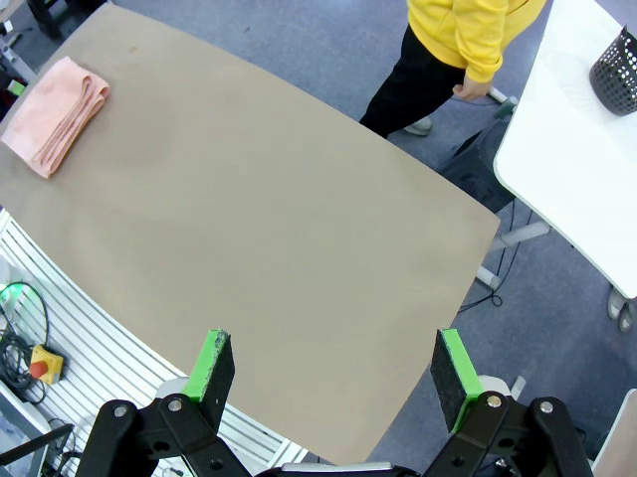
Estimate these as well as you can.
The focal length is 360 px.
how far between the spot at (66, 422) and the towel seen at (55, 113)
Best guess: 77.6 centimetres.
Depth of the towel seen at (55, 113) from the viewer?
Its depth is about 65.6 centimetres.
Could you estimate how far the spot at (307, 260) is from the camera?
Depth: 66.0 centimetres.
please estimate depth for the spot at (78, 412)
Approximately 69.2 centimetres.
